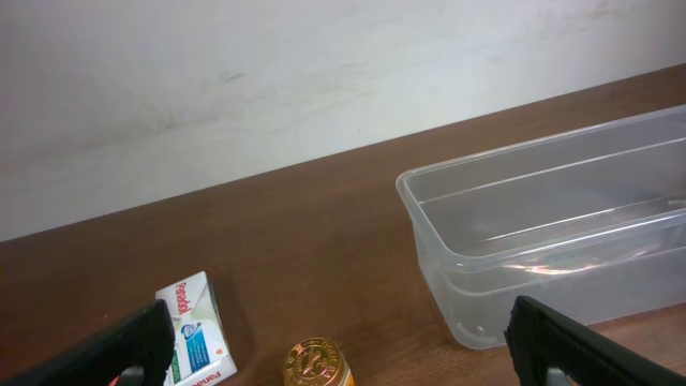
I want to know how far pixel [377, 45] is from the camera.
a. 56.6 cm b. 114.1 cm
a. 56.6 cm
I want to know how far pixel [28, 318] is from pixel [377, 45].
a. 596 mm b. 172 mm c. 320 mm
a. 596 mm
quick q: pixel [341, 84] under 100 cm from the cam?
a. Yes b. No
a. Yes
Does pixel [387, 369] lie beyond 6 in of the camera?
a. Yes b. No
a. Yes
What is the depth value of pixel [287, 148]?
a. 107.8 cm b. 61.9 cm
b. 61.9 cm
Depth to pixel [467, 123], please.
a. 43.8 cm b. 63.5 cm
b. 63.5 cm
